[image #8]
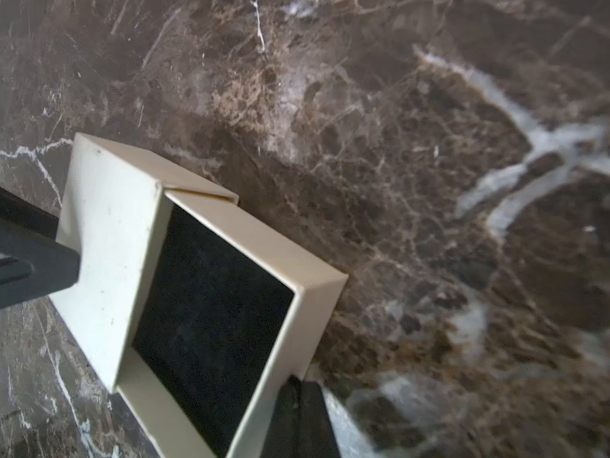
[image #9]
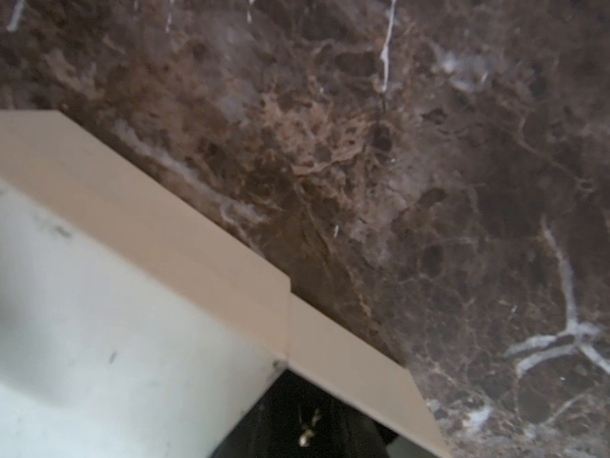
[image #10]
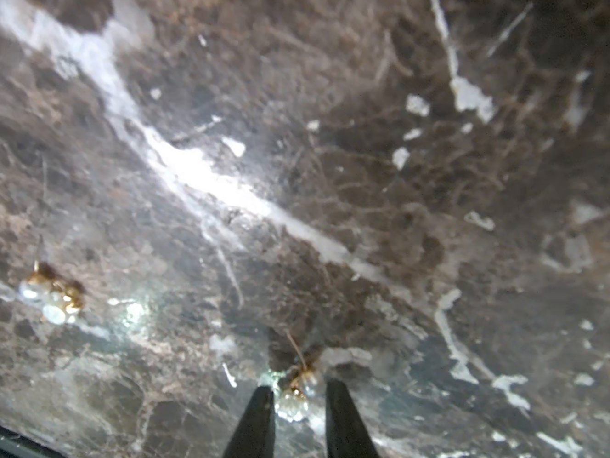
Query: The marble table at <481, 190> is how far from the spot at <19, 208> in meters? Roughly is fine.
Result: About 0.13 m.
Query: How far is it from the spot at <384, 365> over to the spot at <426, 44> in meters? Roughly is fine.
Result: Around 0.08 m.
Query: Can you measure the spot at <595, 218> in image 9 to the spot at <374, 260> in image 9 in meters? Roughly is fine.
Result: 0.07 m
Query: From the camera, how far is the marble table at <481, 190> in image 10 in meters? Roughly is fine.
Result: 0.07 m or so.
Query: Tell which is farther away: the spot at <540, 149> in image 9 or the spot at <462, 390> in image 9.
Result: the spot at <462, 390> in image 9
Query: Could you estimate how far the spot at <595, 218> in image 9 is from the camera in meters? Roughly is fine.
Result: It's about 0.10 m away.
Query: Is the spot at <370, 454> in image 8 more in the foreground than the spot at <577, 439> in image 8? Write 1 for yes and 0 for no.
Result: 0
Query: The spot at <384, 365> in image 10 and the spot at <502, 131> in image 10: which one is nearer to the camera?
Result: The spot at <502, 131> in image 10 is in front.
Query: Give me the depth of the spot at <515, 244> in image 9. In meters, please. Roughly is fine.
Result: That's 0.10 m.
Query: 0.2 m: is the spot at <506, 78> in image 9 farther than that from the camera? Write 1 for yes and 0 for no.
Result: 0
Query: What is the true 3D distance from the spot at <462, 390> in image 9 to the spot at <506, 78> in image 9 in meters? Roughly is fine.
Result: Roughly 0.10 m in a straight line.
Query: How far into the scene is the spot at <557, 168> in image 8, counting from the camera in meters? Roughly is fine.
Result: 0.08 m or so.
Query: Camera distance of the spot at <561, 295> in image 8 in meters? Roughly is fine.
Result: 0.07 m.
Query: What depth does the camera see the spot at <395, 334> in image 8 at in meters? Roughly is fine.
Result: About 0.10 m from the camera.
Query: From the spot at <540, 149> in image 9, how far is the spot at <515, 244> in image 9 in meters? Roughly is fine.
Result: It comes to 0.03 m.
